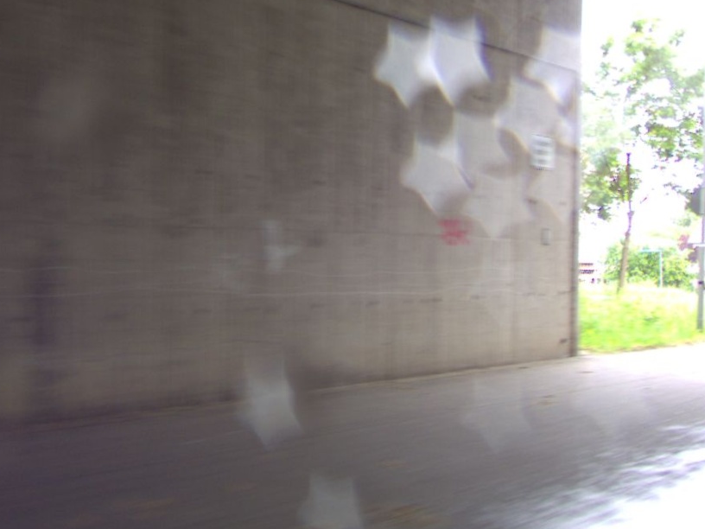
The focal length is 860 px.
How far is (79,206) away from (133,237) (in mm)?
594

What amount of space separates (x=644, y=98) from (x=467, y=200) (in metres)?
18.4

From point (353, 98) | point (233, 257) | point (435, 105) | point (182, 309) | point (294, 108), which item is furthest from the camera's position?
point (435, 105)

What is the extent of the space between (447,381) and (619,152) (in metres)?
22.1

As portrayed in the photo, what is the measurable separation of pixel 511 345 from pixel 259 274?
468 centimetres

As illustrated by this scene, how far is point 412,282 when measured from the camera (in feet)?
33.3

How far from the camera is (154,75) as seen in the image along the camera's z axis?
719 cm

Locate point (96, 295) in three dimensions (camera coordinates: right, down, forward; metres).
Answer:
(-2.09, 0.24, 6.78)

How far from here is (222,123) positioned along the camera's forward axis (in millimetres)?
7812

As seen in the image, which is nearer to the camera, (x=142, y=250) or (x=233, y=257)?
(x=142, y=250)

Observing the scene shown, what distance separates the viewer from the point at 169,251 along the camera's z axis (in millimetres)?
7385

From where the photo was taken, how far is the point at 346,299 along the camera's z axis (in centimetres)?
927

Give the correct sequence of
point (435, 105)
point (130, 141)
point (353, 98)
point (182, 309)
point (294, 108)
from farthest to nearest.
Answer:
point (435, 105)
point (353, 98)
point (294, 108)
point (182, 309)
point (130, 141)

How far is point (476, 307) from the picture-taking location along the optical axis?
1114 centimetres

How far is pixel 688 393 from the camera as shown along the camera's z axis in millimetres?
9703

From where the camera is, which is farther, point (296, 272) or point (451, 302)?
point (451, 302)

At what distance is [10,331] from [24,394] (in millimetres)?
493

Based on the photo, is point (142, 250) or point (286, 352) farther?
point (286, 352)

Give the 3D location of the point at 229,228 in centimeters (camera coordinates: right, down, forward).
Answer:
(-115, -32, 789)

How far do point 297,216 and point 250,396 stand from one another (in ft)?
5.88

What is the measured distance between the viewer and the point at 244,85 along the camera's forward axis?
26.4ft

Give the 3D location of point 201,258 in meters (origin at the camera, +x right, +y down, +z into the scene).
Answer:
(-1.37, -0.06, 7.67)

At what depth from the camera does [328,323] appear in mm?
8995
